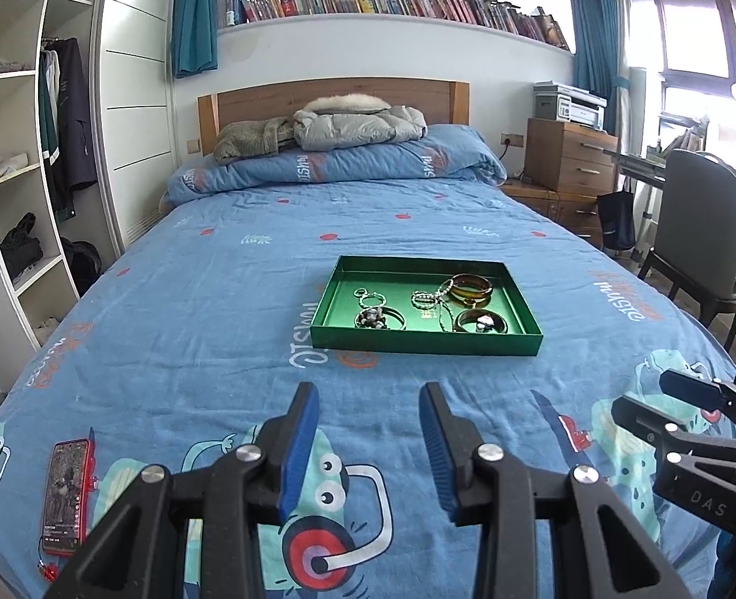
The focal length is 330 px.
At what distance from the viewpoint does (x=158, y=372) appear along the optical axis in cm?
37.7

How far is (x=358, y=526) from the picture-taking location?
0.763 ft

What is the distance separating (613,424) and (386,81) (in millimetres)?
1875

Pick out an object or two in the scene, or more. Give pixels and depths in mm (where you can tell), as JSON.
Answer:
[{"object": "beaded chain", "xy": [430, 300]}, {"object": "amber bangle", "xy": [473, 287]}, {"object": "green tray", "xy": [487, 265], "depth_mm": 568}, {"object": "red phone", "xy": [66, 488]}, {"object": "thin ring-shaped bangle", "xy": [401, 318]}, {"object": "bed", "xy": [170, 275], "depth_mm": 636}]

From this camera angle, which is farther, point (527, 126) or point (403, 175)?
point (527, 126)

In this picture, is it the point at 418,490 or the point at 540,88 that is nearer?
the point at 418,490

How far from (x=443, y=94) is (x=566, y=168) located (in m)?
0.833

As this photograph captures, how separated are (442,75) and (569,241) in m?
1.420

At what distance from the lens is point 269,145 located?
1.261 metres

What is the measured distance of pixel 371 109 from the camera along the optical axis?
1.391 m

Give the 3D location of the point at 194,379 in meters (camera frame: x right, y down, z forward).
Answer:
(-0.222, 0.101, 0.370)

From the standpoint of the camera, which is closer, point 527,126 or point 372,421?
point 372,421

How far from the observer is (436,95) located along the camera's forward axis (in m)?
1.613

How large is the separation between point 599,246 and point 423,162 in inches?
55.65

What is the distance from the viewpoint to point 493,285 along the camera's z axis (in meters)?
0.556

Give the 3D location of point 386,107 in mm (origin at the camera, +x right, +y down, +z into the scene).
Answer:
(92, -966, 1456)

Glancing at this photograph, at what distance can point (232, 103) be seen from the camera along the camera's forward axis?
152.2cm

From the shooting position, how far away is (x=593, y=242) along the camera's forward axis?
179.1 centimetres
